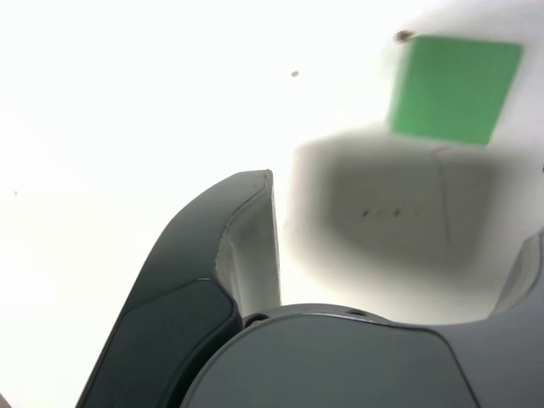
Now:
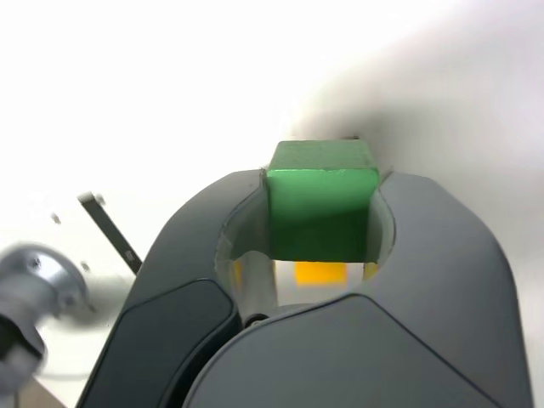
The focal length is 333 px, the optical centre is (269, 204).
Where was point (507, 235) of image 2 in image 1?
out of view
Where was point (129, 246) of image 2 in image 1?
out of view
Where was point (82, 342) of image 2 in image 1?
out of view
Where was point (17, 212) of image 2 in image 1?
out of view
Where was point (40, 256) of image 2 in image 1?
out of view
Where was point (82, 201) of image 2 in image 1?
out of view
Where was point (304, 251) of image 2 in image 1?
moved
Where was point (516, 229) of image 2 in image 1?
out of view
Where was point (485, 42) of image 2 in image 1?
out of view
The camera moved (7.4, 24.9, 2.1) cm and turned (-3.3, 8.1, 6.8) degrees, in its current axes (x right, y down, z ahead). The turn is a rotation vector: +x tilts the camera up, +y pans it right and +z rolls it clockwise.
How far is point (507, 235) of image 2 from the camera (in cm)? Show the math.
Match in image 1: out of view, so can't triangulate
Depth by eye ≈ 32.4 cm
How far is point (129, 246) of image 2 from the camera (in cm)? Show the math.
Match in image 1: out of view, so can't triangulate
Depth by eye ≈ 37.2 cm
